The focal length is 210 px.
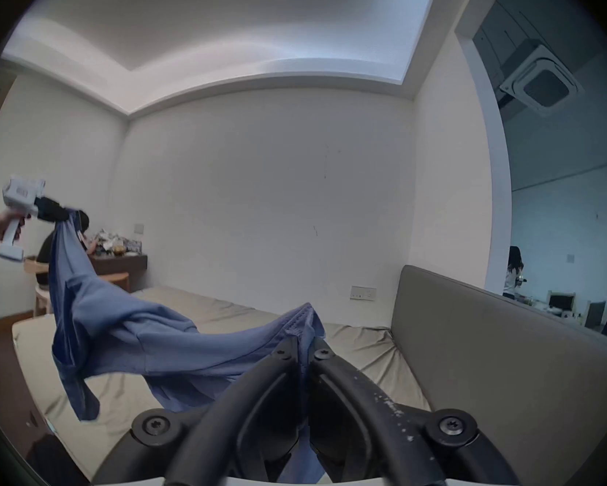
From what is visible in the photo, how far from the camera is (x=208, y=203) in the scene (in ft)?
5.132

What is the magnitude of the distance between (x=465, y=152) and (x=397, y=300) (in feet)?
3.291

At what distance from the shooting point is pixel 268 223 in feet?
4.890

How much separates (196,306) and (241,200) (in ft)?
2.808

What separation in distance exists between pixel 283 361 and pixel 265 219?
4.780 feet

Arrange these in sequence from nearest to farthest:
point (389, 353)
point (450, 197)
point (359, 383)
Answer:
point (359, 383), point (450, 197), point (389, 353)

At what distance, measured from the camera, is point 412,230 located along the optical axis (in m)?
1.339

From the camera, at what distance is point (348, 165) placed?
1406 mm

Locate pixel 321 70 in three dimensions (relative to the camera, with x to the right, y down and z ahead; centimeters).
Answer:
(13.8, -137.4, 127.6)

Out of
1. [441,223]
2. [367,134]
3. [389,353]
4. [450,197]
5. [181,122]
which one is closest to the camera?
[450,197]

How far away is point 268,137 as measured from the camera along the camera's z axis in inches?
58.68

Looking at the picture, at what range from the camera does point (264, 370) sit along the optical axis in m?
0.073

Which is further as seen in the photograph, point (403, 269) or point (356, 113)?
point (356, 113)

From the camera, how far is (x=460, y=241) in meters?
0.721

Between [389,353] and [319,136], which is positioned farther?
[319,136]

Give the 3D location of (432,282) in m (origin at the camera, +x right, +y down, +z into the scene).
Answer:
(0.588, 0.178, 0.815)

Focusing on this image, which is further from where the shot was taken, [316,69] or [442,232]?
[316,69]

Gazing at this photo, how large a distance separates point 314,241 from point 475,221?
1.018 m

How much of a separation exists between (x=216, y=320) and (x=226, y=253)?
21.52 inches

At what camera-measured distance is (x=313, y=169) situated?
4.728ft

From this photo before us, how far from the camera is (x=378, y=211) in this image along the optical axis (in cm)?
137.6

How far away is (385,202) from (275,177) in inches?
32.13

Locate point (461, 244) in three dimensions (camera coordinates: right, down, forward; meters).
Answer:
(0.668, 0.002, 0.710)
